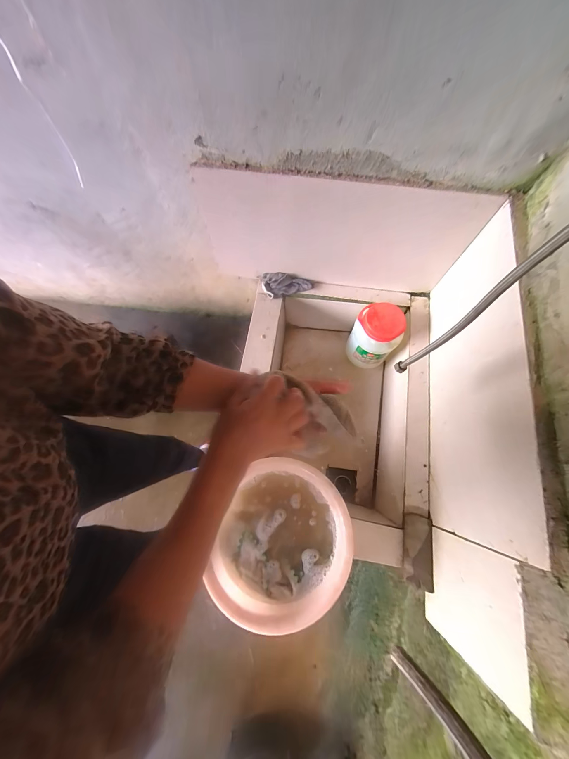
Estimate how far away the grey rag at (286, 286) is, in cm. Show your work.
Opposite edges: (260, 284), (313, 284)
Real size ≈ 19.8 cm
Apparent size = 313 - 260 = 53 px
Focal length ≈ 270 px
Distance = focal length × real size / apparent size = 270 × 19.8 / 53 = 100.9 cm
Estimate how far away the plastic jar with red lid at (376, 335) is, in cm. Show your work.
Opposite edges: (389, 303), (362, 368)
Real size ≈ 26.4 cm
Apparent size = √((389 - 362)² + (368 - 303)²) = 70 px
Distance = focal length × real size / apparent size = 270 × 26.4 / 70 = 101.8 cm
